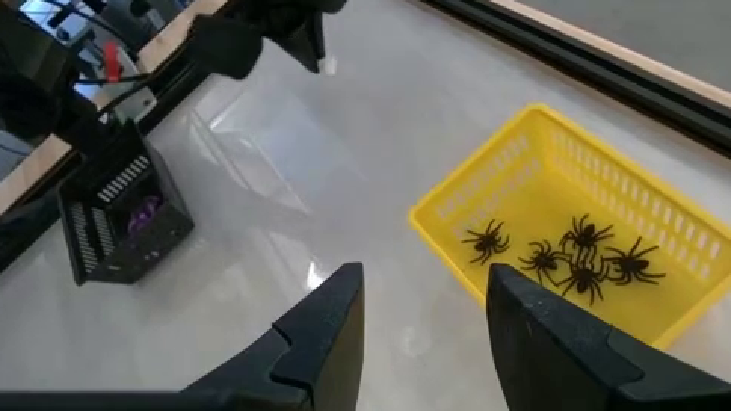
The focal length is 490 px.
Query: Would you say the point at column 689, row 41 or the point at column 598, row 6 is farther from the camera?
Result: The point at column 598, row 6
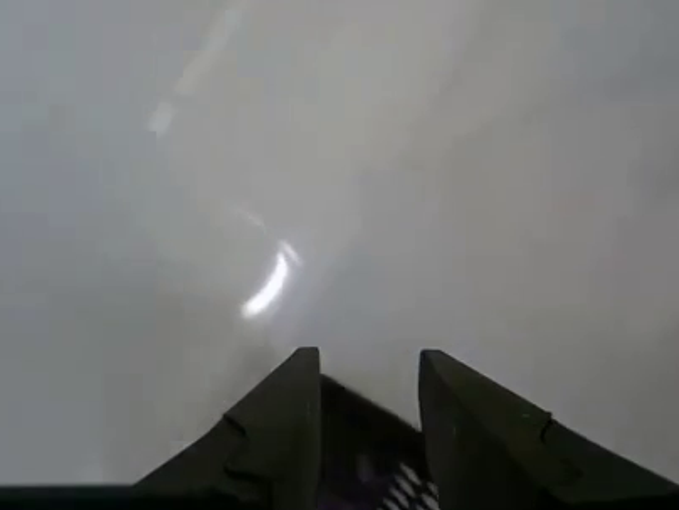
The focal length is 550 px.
Query: Would you say the point at column 17, row 71 or the point at column 562, row 234 is farther from the camera?
Result: The point at column 562, row 234
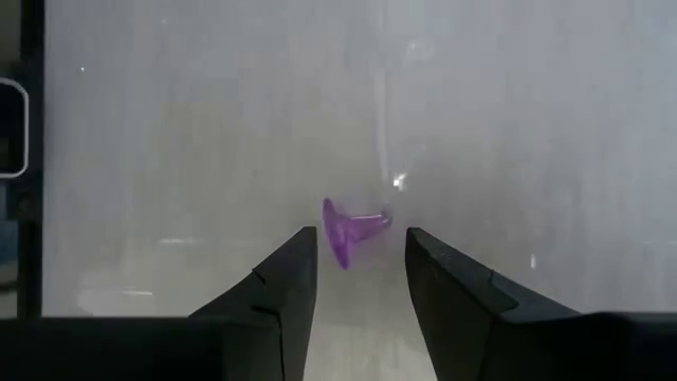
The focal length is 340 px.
Query: Would you say the point at column 675, row 126 or the point at column 76, row 106 is farther from the camera?
Result: The point at column 76, row 106
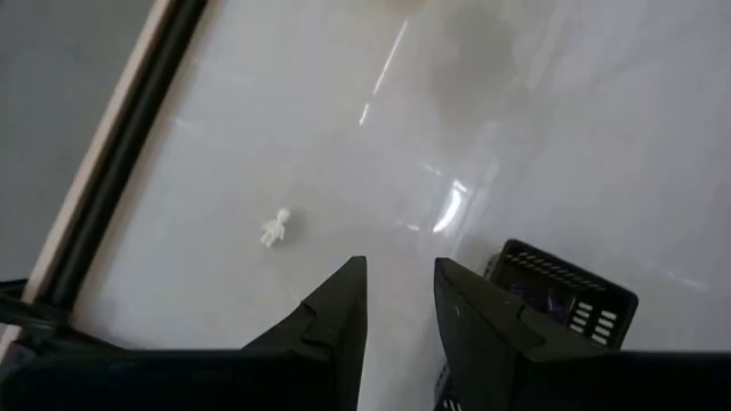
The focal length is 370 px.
Query: Would you say the point at column 58, row 239 or the point at column 114, row 62 is farther from the camera?
Result: The point at column 114, row 62
